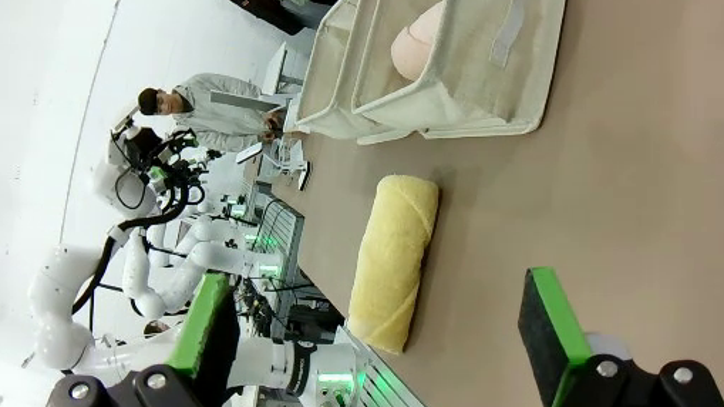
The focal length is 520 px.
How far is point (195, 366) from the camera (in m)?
0.100
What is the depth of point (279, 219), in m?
2.538
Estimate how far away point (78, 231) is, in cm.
409.8
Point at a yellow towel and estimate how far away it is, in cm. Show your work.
Location: (403, 218)
Opposite edges: (371, 344), (411, 177)
Apparent size = √((411 − 371)² + (344 − 177)²) = 172 px
Real size ≈ 21.1 cm
Depth = focal length × real size ÷ apparent size = 520 × 21.1 ÷ 172 = 63.8 cm
